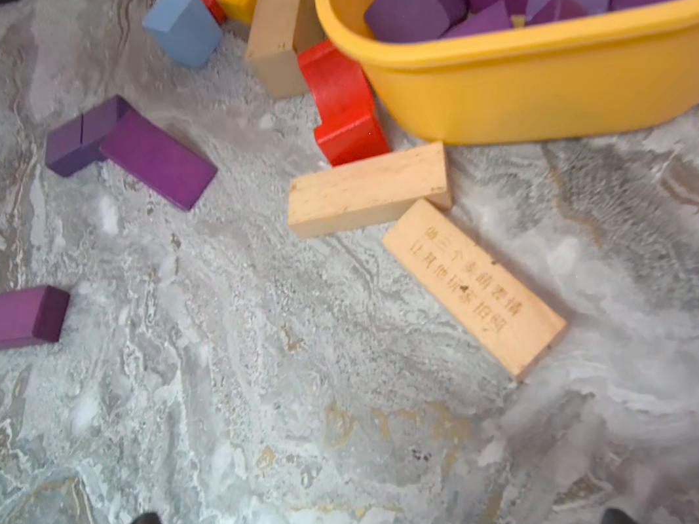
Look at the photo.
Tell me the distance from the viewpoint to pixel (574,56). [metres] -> Around 0.137 metres.
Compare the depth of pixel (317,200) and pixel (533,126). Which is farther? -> Pixel (317,200) lies farther out.
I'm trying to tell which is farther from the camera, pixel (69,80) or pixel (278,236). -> Pixel (69,80) sits farther back.
